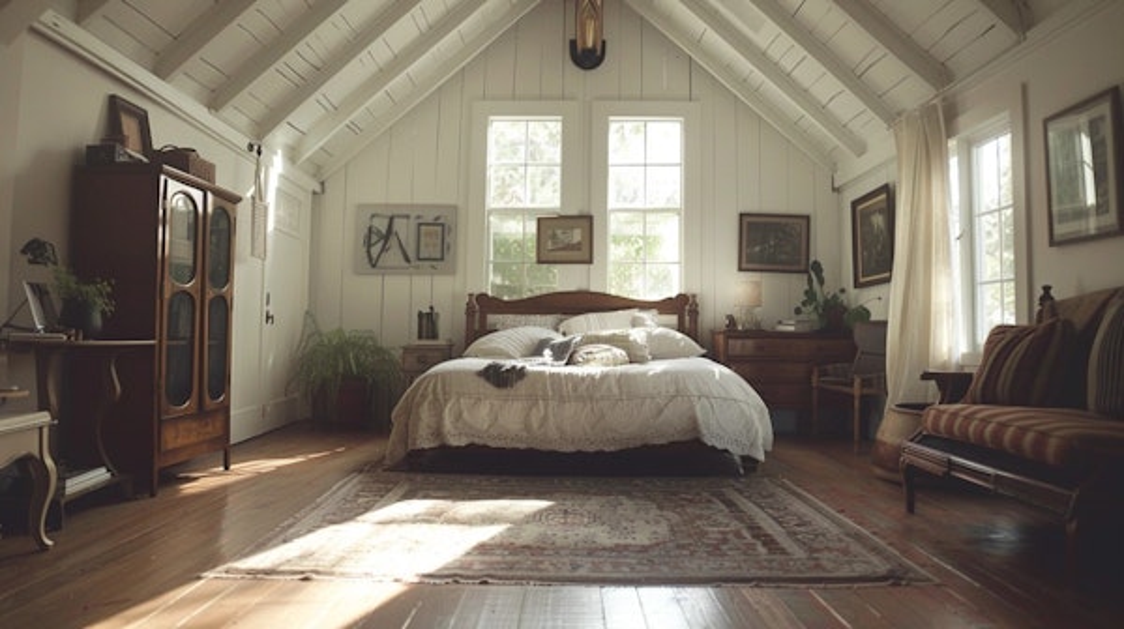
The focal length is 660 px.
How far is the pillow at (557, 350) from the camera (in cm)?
464.1
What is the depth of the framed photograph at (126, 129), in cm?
349.6
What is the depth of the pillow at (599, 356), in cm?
429.3
